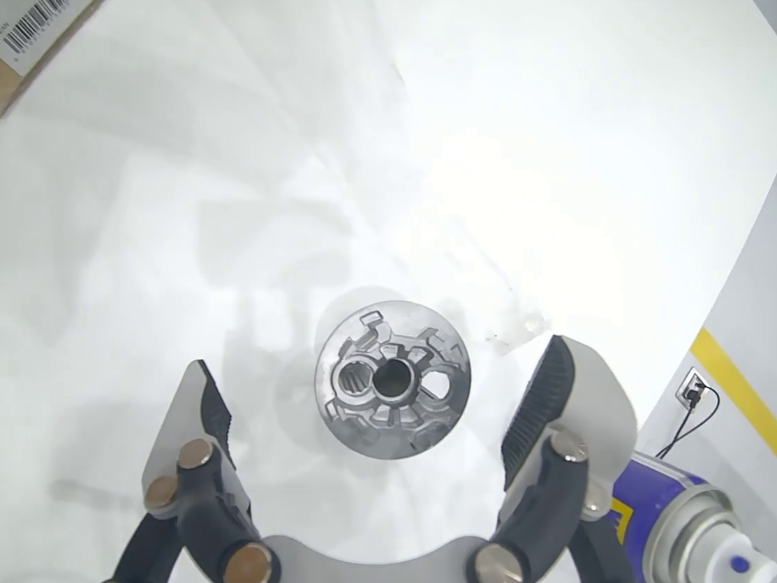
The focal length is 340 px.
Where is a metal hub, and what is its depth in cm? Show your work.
Pixel: (392, 400)
Edges: (392, 301), (392, 458)
Span in pixels = 458 - 301 = 157 px
Physical span ≈ 5.7 cm
Distance from the camera = focal length * physical span / span in pixels = 340 * 5.7 / 157 = 12.3 cm
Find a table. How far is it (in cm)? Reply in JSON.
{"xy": [512, 131], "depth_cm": 17.9}
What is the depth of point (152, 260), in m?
0.153
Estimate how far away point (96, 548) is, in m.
0.161
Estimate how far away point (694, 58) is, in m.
0.199
